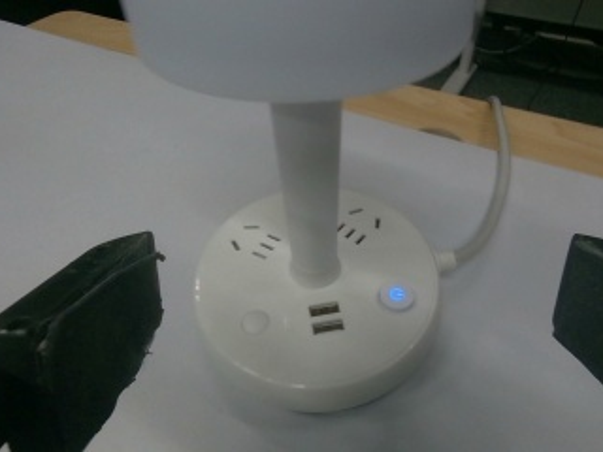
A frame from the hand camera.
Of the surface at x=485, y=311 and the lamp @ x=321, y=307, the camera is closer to the lamp @ x=321, y=307.
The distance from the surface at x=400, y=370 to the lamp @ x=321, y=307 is 4.1 cm.
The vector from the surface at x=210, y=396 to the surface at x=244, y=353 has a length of 3.6 cm.
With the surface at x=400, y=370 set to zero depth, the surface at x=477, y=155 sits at 12.7 cm.
